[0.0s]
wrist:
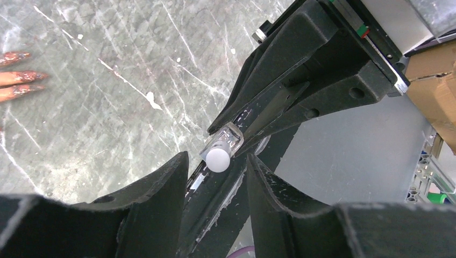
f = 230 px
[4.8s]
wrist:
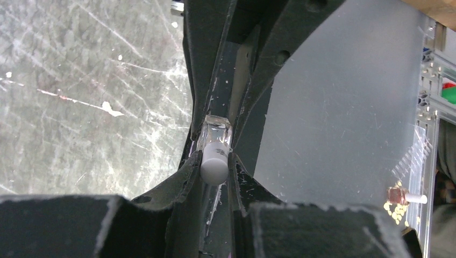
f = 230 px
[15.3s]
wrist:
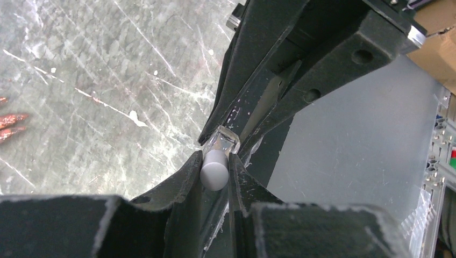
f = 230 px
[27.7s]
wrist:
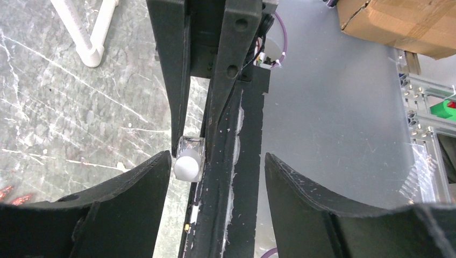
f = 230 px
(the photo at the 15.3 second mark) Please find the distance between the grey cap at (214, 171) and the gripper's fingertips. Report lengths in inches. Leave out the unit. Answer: 1.3
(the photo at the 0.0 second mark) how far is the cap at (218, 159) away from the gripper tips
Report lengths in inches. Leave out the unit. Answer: 0.2
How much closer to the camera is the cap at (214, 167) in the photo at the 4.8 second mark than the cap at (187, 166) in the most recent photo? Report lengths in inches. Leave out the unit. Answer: 1.6
